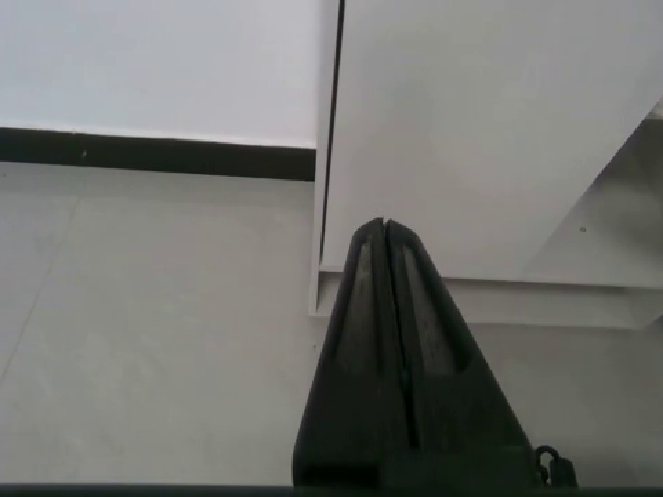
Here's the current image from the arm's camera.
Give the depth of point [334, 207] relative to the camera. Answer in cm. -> Approx. 40.3 centimeters.
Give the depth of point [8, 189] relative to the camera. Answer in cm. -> Approx. 67.1 centimeters.
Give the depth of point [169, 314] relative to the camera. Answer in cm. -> Approx. 59.1 centimeters.
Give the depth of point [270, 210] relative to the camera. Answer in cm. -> Approx. 68.9 centimeters.
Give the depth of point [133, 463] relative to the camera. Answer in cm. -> Approx. 49.3 centimeters.
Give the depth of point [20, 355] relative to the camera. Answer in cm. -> Approx. 55.0 centimeters.
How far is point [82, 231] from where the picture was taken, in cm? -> Approx. 64.5 centimeters.
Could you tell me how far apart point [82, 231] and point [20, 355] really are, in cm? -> Approx. 18.2 centimeters.
